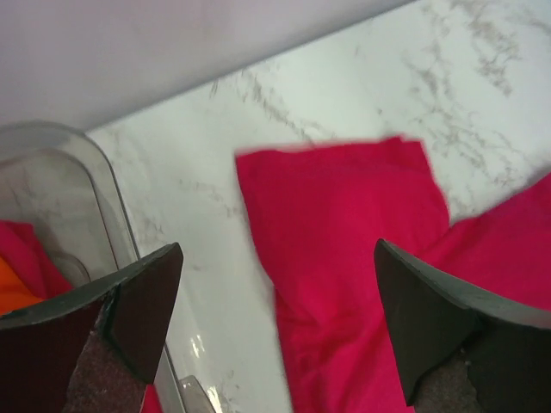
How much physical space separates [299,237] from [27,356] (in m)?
0.24

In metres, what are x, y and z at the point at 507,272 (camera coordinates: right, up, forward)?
(0.221, -0.063, 0.324)

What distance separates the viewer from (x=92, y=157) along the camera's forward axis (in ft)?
0.82

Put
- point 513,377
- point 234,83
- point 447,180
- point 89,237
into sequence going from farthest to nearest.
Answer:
1. point 447,180
2. point 234,83
3. point 89,237
4. point 513,377

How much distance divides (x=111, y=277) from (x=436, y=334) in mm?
96

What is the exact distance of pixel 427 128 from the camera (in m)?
0.34

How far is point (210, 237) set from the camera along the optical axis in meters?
0.29

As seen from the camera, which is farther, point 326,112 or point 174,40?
point 326,112

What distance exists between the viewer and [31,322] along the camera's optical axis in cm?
6.5

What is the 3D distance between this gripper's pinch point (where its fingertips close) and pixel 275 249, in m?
0.14

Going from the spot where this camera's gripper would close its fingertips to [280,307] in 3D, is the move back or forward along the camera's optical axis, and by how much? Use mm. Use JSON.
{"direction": "forward", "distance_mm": 135}

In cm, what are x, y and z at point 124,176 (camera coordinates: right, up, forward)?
(-13.0, 2.6, 28.1)

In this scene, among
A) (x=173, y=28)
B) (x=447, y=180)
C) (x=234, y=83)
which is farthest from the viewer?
(x=447, y=180)

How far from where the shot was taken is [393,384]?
0.29 m

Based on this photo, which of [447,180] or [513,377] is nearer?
[513,377]

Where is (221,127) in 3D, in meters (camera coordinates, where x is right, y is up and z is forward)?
(-0.052, 0.072, 0.302)

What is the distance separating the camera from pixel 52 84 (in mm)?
221

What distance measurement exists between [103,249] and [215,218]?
0.299 ft

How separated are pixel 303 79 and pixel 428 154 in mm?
144

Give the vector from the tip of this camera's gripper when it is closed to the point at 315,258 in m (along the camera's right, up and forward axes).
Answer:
(0.032, -0.025, 0.144)

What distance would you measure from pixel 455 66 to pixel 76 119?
1.214ft

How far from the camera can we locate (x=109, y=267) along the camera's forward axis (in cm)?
26.4

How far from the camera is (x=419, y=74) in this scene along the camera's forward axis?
0.35 metres

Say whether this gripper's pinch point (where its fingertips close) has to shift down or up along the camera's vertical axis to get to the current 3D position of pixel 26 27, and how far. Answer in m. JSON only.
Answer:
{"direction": "up", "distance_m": 0.113}

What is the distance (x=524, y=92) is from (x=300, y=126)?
0.26 m

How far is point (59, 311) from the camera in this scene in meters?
0.07

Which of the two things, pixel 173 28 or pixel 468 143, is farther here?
pixel 468 143
